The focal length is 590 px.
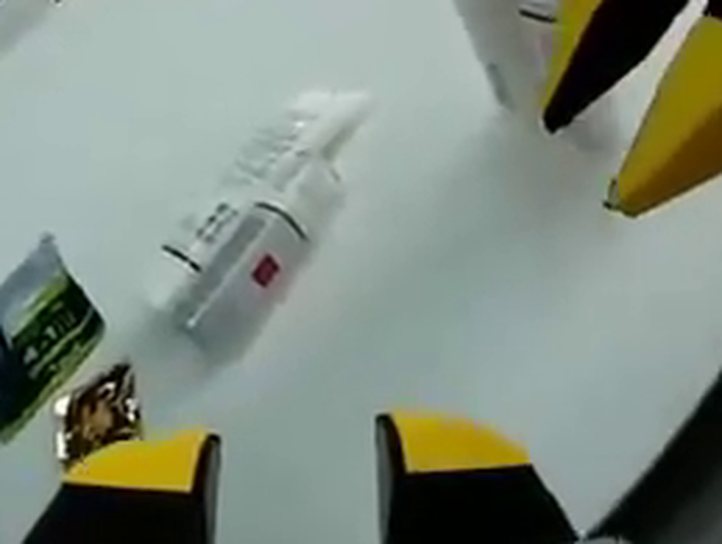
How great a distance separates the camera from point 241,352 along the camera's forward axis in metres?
0.31

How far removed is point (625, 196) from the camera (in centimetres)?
11.7

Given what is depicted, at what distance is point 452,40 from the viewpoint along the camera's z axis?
1.235 ft

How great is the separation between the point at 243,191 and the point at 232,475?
0.17 metres

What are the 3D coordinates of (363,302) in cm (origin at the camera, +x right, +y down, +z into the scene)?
(0.2, 1.5, 29.7)

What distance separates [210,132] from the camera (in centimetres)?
43.7

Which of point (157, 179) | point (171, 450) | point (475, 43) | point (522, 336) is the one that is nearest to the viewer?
point (171, 450)

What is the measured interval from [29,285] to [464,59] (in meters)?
0.38

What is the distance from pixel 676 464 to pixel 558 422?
0.175ft

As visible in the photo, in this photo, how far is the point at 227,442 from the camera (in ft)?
0.93

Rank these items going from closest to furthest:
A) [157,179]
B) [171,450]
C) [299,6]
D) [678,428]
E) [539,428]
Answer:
[171,450], [678,428], [539,428], [157,179], [299,6]

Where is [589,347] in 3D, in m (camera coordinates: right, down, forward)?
(0.097, 0.035, 0.236)

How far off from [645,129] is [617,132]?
0.19 m

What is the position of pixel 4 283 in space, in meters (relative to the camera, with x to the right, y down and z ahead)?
(-0.304, 0.022, 0.444)

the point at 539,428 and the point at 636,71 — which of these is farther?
the point at 636,71

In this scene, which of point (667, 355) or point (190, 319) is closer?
point (667, 355)

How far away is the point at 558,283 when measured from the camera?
10.13 inches

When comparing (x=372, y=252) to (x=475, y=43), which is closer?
(x=475, y=43)

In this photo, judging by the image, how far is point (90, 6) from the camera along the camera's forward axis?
80.8 cm

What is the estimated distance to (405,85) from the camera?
0.37m

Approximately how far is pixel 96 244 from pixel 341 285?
0.22m

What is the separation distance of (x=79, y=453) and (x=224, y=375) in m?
0.11

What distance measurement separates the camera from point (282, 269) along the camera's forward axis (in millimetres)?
321
